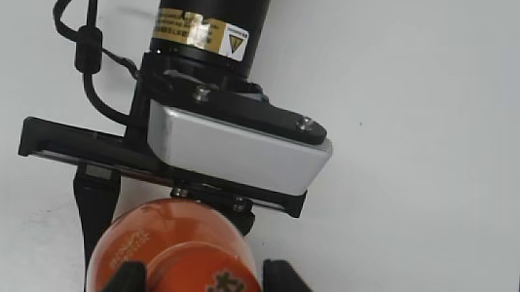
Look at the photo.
In the robot's view, is the label wider than 7mm? Return a boolean.
true
Horizontal centring check: should the label move left or right, with the camera held still?
right
